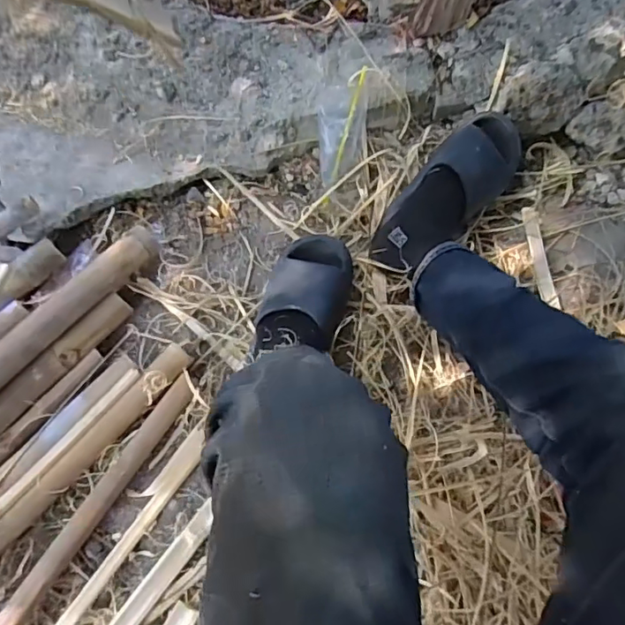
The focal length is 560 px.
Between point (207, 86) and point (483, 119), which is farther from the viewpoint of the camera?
point (207, 86)

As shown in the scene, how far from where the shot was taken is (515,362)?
590 millimetres

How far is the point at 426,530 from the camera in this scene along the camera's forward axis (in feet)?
2.375

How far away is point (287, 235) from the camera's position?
0.915m

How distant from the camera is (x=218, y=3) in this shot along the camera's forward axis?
1.248 meters

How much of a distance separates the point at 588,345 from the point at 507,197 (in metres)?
0.442

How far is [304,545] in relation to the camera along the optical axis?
264 millimetres

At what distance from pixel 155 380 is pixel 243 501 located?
0.541 m

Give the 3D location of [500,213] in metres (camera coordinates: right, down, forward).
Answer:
(0.309, -0.163, 0.923)

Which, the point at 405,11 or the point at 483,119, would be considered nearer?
the point at 483,119

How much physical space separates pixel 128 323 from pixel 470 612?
624 millimetres

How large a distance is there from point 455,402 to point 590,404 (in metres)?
0.301

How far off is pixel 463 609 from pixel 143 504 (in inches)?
17.33

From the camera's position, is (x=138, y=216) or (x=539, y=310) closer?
(x=539, y=310)

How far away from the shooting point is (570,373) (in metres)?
0.540

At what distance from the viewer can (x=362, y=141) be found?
96.0 cm

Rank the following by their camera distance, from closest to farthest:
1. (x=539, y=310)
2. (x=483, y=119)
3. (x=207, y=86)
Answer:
(x=539, y=310)
(x=483, y=119)
(x=207, y=86)

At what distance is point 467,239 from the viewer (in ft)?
2.981

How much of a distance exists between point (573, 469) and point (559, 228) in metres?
0.520

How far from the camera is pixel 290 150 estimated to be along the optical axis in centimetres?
96.5

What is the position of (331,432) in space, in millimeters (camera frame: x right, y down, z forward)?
(10, 61, 283)

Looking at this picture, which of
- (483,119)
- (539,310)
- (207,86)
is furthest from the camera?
(207,86)

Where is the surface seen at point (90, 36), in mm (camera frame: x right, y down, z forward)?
(-413, -513, 1044)
